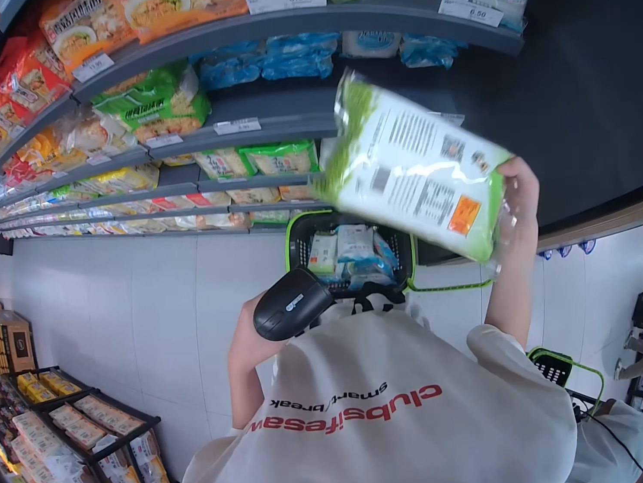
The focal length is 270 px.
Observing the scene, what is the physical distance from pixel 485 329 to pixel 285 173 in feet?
2.269

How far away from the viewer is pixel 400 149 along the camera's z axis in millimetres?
236

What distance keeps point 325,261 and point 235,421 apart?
915 millimetres

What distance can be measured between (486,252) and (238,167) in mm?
728

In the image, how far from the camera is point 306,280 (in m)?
0.316

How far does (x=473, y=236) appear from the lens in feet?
0.821

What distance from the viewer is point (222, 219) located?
1267mm

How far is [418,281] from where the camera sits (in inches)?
59.92

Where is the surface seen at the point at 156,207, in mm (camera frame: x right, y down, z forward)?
(-824, -163, 1122)

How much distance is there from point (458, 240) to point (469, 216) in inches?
1.14

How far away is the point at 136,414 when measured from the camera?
146.5 centimetres

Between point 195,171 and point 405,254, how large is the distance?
0.920 metres

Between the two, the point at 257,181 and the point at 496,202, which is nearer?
the point at 496,202

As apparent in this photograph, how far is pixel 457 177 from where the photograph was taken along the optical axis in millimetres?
227

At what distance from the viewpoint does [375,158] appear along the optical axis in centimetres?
24.0

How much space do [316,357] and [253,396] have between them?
122mm

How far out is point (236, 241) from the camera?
1571mm

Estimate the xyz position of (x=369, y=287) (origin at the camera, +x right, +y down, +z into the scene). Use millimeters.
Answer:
(195, 186, 1043)

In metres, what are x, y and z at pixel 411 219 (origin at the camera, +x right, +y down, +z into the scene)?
(0.090, -0.022, 0.254)
